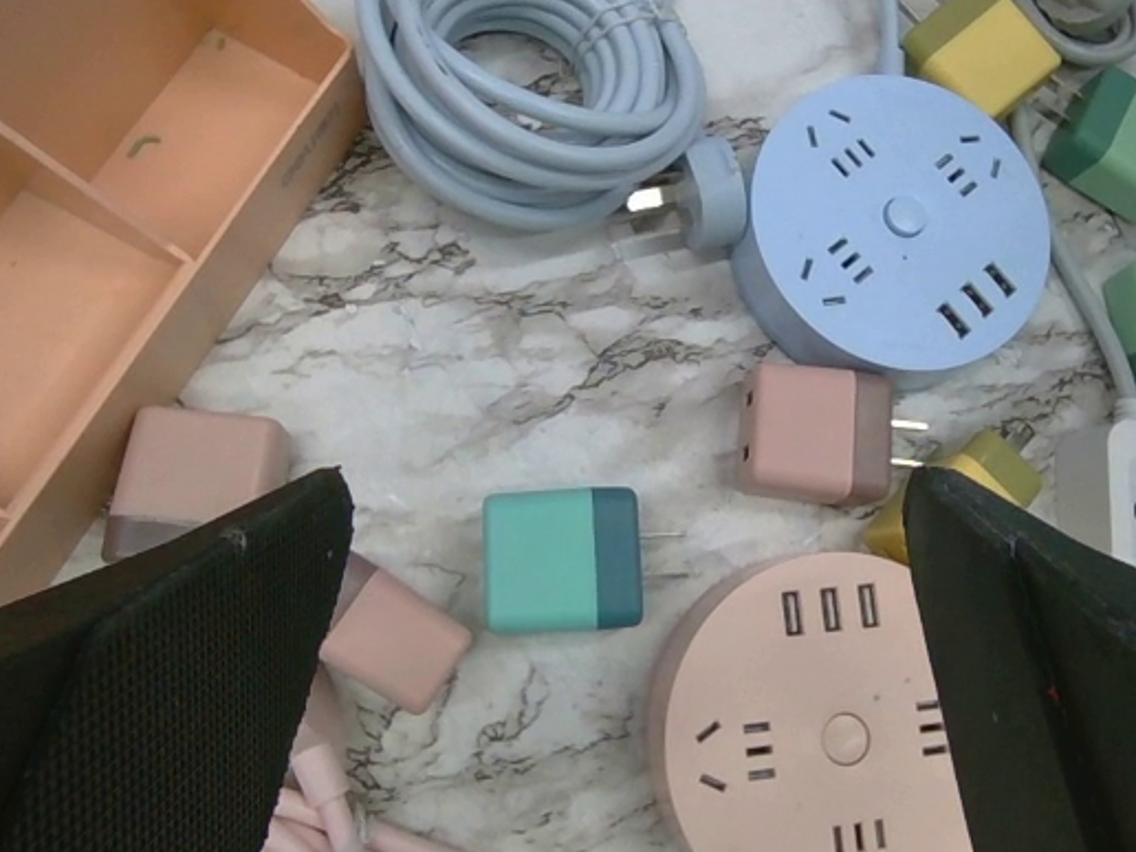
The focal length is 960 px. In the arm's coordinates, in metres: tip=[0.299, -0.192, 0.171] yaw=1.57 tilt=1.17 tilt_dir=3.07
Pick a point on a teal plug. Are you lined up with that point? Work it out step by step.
Teal plug: pixel (564, 577)
Spot straight below the gripper: (562, 563)
Gap right in the image ≈ 0.000 m
Gap up in the image ≈ -0.004 m
Image right, in the arm's axes = (cos(yaw), sin(yaw)) = (cos(1.57), sin(1.57)) = (0.001, 1.000)
Image up, in the arm's axes = (-sin(yaw), cos(yaw)) = (-1.000, 0.001)
Move = gap right · image right + gap up · image up = 0.000 · (0.001, 1.000) + (-0.004) · (-1.000, 0.001) = (0.004, 0.000) m
Goal = tip + move = (0.299, -0.192) + (0.004, 0.000) = (0.303, -0.192) m
Length of the move = √(0.004² + 0.000²) = 0.004 m
Lined up (within 0.02 m)? 0.004 < 0.02, so yes
